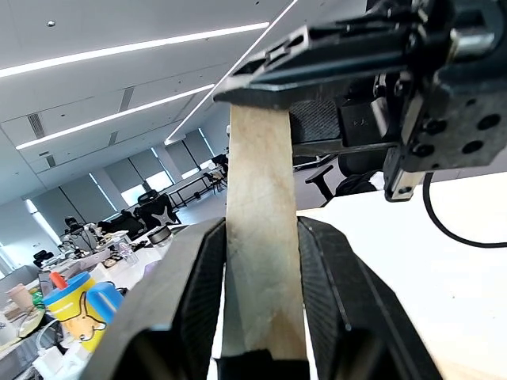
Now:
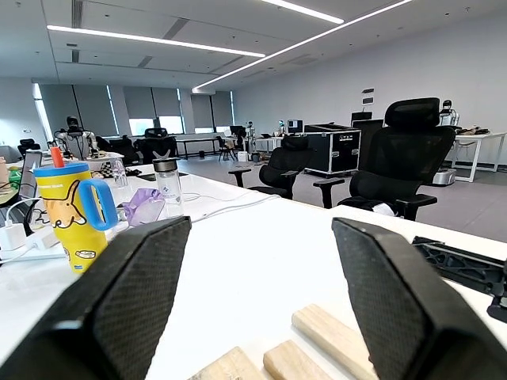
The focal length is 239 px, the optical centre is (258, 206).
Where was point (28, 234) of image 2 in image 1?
[63, 353]
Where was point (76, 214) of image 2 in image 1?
[94, 322]
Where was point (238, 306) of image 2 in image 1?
hidden
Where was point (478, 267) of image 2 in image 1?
moved
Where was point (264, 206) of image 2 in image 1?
hidden
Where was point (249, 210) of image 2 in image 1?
hidden
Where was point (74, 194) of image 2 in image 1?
[86, 305]
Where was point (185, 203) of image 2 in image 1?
hidden
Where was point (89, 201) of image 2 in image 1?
[102, 305]
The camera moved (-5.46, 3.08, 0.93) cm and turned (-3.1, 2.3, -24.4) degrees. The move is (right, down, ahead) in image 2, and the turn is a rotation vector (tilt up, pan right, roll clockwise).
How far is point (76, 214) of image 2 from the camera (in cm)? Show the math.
Same point in image 1: (94, 322)
Lens distortion: small
Corrected for the turn = (94, 322) rotated by (3.1, -2.3, 24.4) degrees = (51, 230)
Parallax in x = 51 - 76 = -25 px
Pixels from centre = 51 - 258 = -207 px
Depth = (focal length * move right - pixels from centre * move ahead) / parallax = (239 * (-5.46) - (-207) * 0.93) / (-25) = (-1304.94 - (-192.51)) / (-25) = -1112.43 / (-25) = 44.5 cm
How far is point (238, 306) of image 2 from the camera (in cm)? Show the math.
Same point in image 1: hidden, so can't triangulate
Depth ~ 36.0 cm
